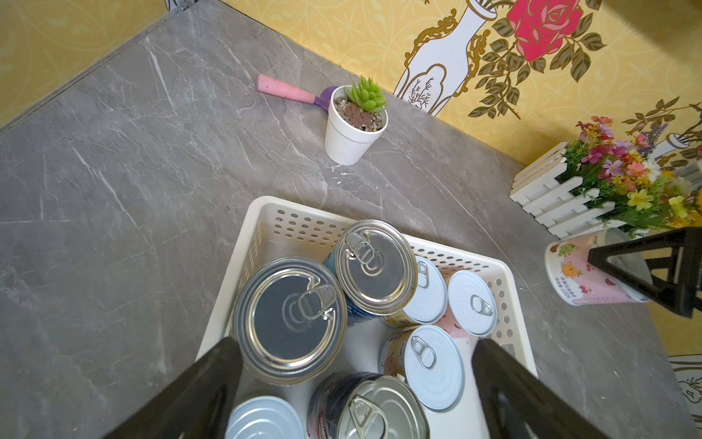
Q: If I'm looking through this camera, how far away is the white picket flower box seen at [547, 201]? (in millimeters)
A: about 522 millimeters
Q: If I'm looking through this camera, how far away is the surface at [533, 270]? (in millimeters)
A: about 474 millimeters
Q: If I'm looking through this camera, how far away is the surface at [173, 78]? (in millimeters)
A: about 377 millimeters
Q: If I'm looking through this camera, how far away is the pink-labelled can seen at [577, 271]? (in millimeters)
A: about 274 millimeters
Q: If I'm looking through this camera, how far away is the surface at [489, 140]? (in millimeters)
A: about 647 millimeters
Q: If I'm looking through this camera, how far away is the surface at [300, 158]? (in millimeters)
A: about 397 millimeters
